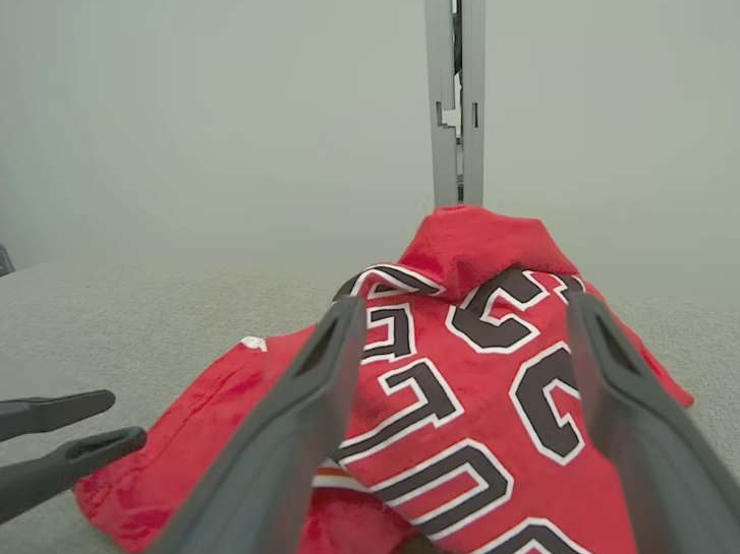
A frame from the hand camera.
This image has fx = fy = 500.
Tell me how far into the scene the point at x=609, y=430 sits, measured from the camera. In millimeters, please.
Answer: I'd say 78 millimeters.
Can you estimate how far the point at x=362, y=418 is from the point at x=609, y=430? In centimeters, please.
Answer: They're about 12.1 centimeters apart.
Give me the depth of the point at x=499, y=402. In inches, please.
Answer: Somewhere near 7.2 inches.
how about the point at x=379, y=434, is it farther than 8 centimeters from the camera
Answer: yes
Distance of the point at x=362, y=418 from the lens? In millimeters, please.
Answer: It's roughly 188 millimeters from the lens.
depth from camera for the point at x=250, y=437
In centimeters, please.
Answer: It's roughly 7.8 centimeters from the lens.
